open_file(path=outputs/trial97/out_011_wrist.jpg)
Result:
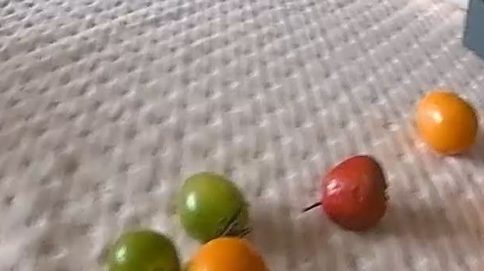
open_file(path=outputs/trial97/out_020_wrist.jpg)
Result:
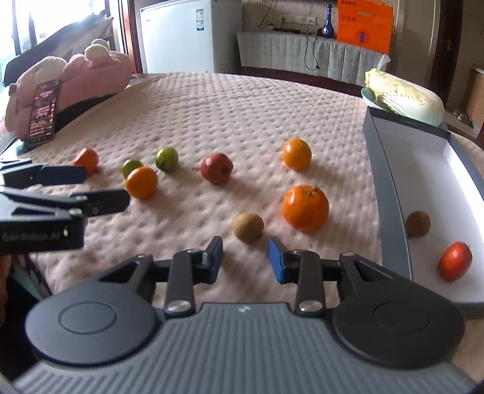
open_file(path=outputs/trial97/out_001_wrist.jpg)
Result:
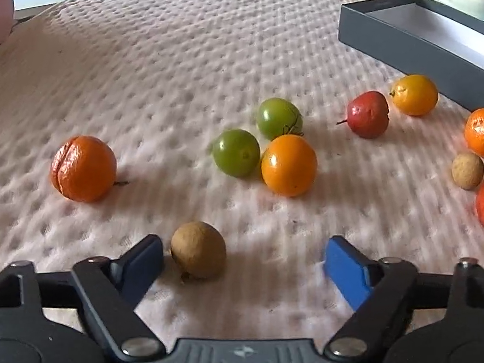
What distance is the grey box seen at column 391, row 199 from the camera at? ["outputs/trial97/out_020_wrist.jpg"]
The distance from the camera to the grey box seen at column 391, row 199 is 0.166 meters.
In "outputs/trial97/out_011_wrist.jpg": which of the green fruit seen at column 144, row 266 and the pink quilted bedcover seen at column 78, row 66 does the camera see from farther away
Of the green fruit seen at column 144, row 266 and the pink quilted bedcover seen at column 78, row 66, the one sitting further away is the pink quilted bedcover.
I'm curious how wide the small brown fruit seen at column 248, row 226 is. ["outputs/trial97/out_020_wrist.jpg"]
Side to side, the width of the small brown fruit seen at column 248, row 226 is about 0.024 meters.
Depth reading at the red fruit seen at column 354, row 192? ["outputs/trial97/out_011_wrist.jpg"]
Seen from the camera, the red fruit seen at column 354, row 192 lies at a depth of 0.239 meters.
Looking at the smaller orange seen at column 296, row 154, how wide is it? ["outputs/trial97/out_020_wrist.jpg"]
For the smaller orange seen at column 296, row 154, the width is 0.033 meters.
